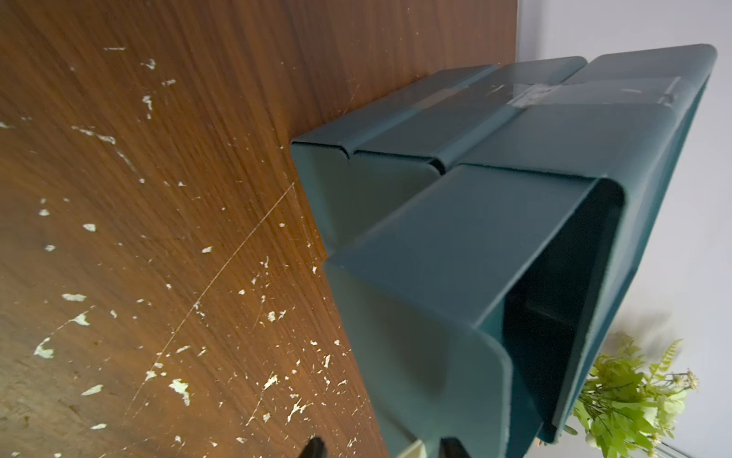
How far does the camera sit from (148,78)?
196mm

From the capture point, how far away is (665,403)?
17.19 inches

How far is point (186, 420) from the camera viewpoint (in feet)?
0.815

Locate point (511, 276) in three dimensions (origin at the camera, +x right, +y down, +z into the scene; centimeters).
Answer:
(4.0, 1.3, 8.2)

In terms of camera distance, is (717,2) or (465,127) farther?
(717,2)

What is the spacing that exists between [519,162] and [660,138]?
59 mm

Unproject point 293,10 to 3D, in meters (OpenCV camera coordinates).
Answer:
(-0.052, -0.146, 0.247)

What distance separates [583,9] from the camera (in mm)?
420

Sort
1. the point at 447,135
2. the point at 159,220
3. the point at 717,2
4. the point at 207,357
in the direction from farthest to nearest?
the point at 717,2 > the point at 207,357 > the point at 159,220 > the point at 447,135

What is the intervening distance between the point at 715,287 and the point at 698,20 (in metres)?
0.338

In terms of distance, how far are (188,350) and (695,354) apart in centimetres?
74.9

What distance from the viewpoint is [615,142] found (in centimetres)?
12.6

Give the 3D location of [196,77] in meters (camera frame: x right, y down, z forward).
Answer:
(-0.105, -0.087, 0.212)

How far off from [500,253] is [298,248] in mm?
225

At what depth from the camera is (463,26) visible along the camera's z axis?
393 millimetres

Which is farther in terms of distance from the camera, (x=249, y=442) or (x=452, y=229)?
(x=249, y=442)

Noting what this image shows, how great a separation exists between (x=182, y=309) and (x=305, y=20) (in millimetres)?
222

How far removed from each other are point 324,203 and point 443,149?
126mm

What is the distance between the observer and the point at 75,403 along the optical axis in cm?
19.7

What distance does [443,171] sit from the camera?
15.5 cm

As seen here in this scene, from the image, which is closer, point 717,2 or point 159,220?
point 159,220

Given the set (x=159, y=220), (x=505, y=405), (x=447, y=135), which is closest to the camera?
(x=505, y=405)

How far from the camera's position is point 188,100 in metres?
0.212
